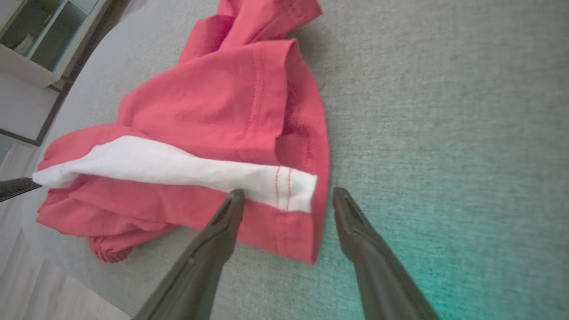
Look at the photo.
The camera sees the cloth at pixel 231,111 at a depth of 11.6 centimeters.
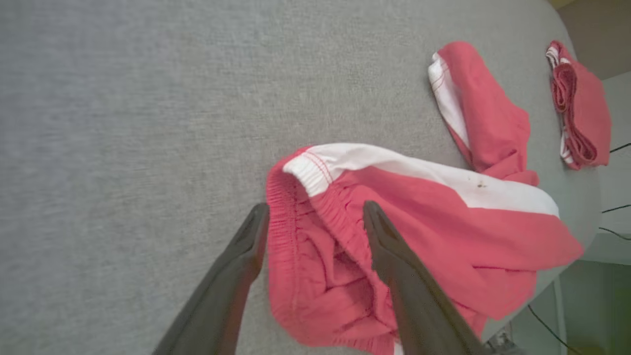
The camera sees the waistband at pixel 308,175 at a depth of 11.8 centimeters.
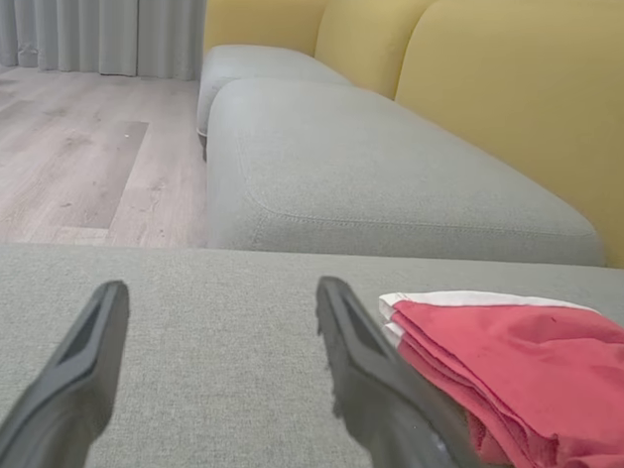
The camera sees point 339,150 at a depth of 88.6 centimeters.
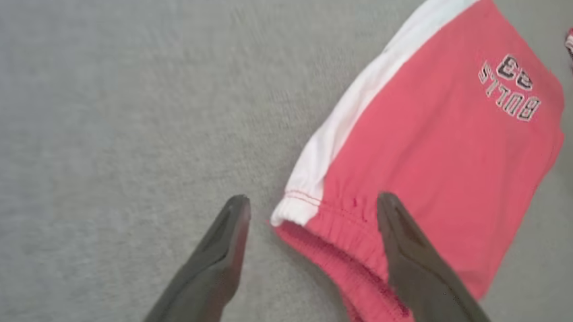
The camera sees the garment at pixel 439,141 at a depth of 22.0 centimeters.
